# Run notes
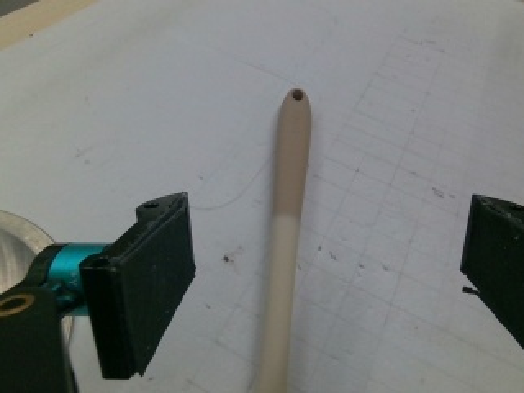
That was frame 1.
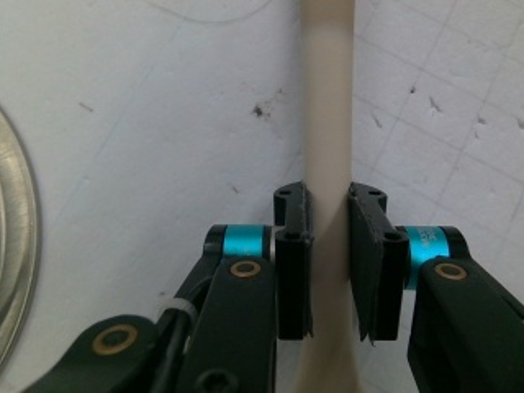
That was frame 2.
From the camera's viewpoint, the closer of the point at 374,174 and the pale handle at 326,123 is the pale handle at 326,123.
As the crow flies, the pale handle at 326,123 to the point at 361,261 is 35 mm.
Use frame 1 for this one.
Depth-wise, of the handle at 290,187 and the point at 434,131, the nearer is the handle at 290,187.
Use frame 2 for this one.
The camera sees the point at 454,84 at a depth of 114 mm.
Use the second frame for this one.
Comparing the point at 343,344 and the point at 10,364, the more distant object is the point at 10,364.
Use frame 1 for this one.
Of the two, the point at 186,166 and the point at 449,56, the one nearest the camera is the point at 186,166.
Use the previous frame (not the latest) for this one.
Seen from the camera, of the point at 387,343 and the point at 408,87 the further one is the point at 408,87.
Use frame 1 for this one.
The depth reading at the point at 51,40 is 306 mm.
